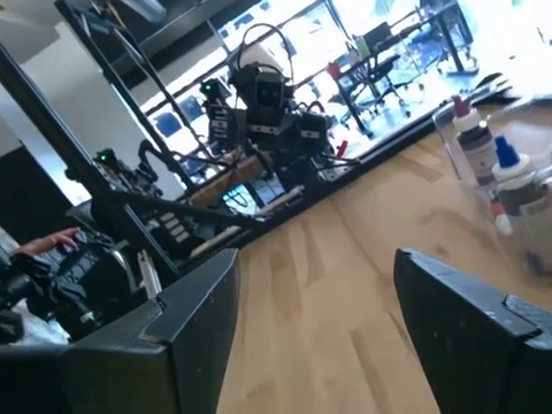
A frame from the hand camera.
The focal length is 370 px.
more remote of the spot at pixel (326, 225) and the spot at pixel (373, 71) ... spot at pixel (373, 71)
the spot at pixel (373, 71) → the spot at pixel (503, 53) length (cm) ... 122.7
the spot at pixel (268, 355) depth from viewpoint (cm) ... 41.5
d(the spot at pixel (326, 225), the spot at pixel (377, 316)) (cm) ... 27.5
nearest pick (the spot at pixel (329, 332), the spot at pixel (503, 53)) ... spot at pixel (329, 332)
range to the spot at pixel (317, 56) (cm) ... 370.2
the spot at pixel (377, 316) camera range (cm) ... 36.6
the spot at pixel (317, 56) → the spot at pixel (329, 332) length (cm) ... 370.7
